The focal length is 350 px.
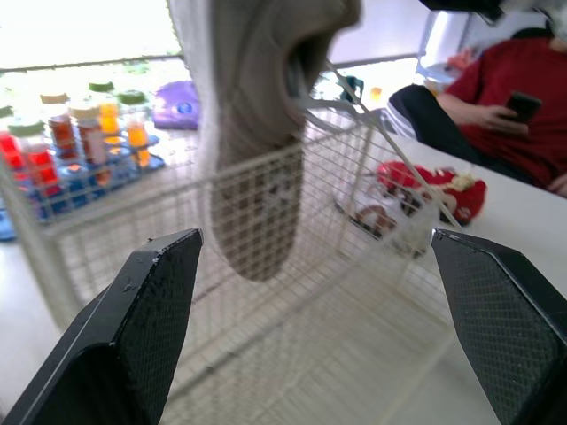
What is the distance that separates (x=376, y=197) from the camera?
1.483 ft

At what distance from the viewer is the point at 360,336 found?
1.099 ft

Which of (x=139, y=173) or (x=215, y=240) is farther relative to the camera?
(x=139, y=173)

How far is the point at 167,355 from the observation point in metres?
0.075

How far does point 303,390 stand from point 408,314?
0.476ft

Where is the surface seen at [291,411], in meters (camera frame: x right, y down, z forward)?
(0.006, 0.153, 0.270)

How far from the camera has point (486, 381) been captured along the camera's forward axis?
7.7cm

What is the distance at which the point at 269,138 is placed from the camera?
22.9cm

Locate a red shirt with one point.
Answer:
[496,78]

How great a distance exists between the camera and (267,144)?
9.18 inches

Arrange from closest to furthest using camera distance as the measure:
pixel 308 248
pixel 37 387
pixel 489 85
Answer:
pixel 37 387, pixel 308 248, pixel 489 85

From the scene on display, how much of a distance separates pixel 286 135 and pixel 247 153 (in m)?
0.029

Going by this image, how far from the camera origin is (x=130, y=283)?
2.61 inches

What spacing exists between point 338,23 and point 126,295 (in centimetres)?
19.0

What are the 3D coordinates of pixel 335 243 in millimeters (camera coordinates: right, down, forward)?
(65, 38, 440)

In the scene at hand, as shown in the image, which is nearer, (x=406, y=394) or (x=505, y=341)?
(x=505, y=341)

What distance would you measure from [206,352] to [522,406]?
271 millimetres

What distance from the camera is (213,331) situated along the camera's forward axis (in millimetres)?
314
